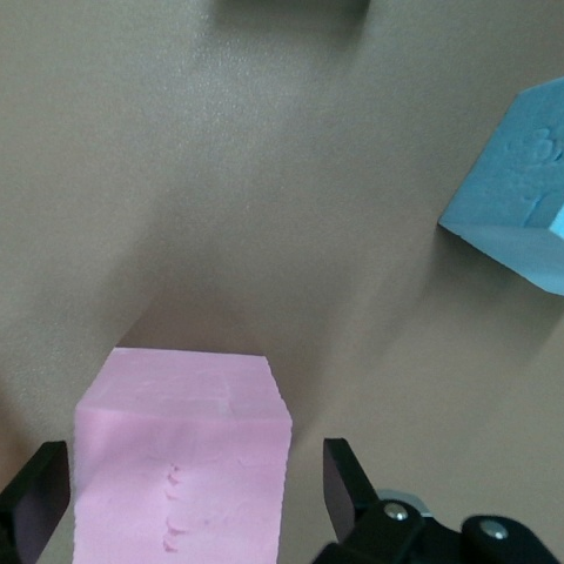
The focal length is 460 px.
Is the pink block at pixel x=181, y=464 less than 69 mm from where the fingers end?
Yes
